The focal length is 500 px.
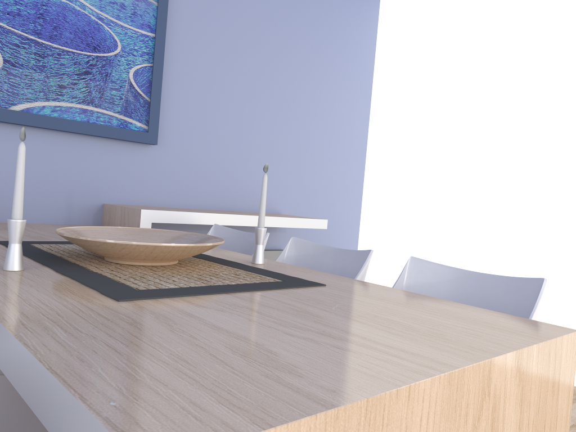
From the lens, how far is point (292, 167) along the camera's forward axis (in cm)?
363

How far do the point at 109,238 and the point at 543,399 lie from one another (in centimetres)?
130

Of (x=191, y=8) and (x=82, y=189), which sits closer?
(x=82, y=189)

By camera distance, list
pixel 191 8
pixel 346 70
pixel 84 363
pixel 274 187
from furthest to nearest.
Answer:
pixel 346 70, pixel 274 187, pixel 191 8, pixel 84 363

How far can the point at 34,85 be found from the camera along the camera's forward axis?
2385mm

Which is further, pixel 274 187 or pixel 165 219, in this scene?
pixel 274 187

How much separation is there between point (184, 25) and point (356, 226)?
2087 mm

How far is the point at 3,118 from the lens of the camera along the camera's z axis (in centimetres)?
231

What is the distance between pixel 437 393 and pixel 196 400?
1.15 ft

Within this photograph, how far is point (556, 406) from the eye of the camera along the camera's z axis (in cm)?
102

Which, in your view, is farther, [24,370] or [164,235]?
[164,235]

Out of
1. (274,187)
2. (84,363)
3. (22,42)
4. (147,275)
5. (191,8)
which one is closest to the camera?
(84,363)

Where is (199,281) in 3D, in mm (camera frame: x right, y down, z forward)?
(-223, 165, 1258)

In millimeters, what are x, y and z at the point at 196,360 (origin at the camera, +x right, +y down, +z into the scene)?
(-124, 195, 673)

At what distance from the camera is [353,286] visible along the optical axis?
140cm

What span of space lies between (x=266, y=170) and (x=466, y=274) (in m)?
0.73

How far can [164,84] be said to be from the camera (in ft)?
9.54

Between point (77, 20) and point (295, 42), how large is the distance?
61.1 inches

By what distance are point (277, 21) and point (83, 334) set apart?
309cm

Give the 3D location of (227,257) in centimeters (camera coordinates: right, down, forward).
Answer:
(-22, 15, 181)

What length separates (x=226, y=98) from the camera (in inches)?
126

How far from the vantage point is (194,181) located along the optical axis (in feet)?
10.2

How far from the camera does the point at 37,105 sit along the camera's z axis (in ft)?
7.89
